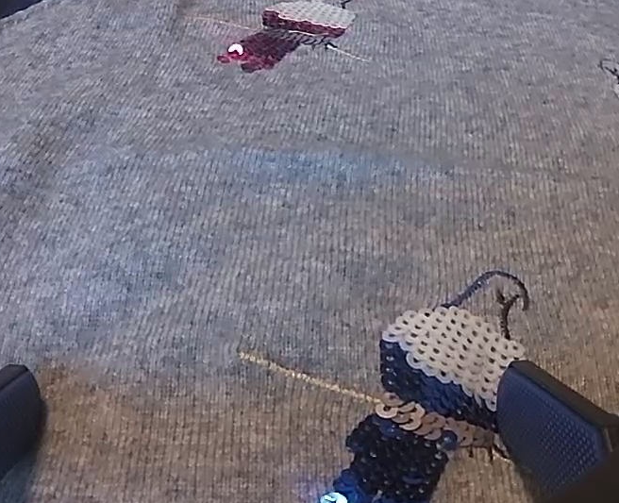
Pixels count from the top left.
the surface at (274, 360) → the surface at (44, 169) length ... 9.2 cm.
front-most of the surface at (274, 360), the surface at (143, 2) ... The surface at (274, 360).
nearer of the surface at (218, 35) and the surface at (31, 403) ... The surface at (31, 403).
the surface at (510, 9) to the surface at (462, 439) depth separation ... 15.1 cm.
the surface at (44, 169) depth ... 19.2 cm.
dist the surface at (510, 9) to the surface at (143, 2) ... 15.8 cm.
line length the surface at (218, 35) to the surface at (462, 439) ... 18.0 cm.
